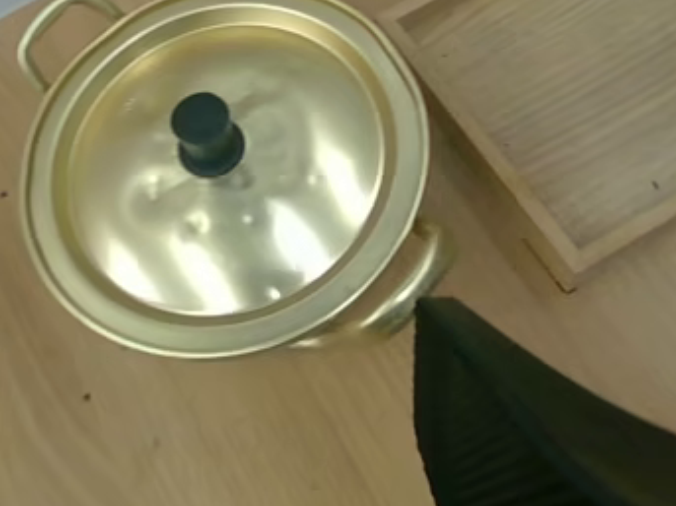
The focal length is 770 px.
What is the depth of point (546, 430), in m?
0.073
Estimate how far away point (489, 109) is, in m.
0.374
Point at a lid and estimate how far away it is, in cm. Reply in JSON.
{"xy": [274, 213], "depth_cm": 29.6}
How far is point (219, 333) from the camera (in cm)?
28.0
